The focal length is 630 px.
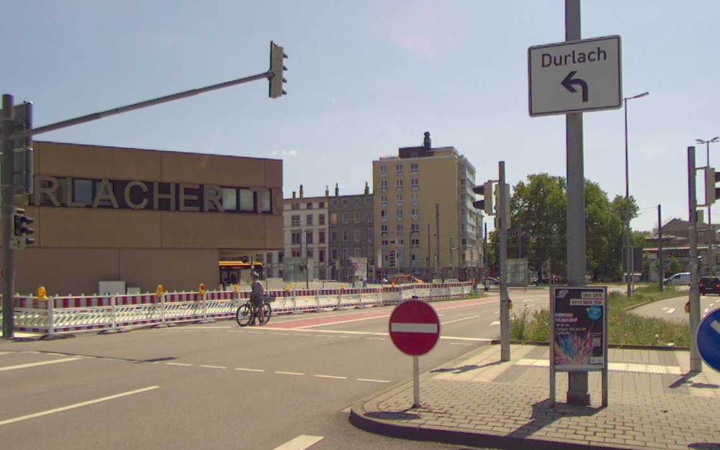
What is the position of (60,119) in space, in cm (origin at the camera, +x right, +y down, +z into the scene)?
(-757, -255, 1588)

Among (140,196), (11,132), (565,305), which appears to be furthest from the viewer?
(140,196)

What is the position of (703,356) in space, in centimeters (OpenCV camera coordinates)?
(306, 113, 562)

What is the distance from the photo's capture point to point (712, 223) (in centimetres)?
5640

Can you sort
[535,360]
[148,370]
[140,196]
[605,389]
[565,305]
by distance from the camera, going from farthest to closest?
1. [140,196]
2. [535,360]
3. [148,370]
4. [605,389]
5. [565,305]

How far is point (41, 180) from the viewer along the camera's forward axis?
28.8 meters

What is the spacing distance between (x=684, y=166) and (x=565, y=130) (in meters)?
4.47

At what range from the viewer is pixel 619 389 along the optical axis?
7265 millimetres

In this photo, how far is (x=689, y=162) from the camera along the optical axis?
34.2ft

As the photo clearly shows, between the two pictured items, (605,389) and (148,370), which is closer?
(605,389)

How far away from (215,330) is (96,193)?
56.7ft

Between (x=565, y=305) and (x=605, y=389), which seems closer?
(x=565, y=305)

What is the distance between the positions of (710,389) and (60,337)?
12862 millimetres

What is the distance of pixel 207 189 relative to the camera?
106 ft

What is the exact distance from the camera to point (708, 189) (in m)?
10.2

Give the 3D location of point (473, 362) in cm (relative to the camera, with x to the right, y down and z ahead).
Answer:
(189, 220, 1042)

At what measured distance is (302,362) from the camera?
33.6 feet

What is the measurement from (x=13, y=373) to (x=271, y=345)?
4.87 m

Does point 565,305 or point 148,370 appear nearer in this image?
point 565,305

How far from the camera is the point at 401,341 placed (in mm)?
6710

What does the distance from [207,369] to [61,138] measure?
23.6 meters

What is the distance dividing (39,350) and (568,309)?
9266 millimetres

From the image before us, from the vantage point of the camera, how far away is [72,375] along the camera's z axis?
874cm
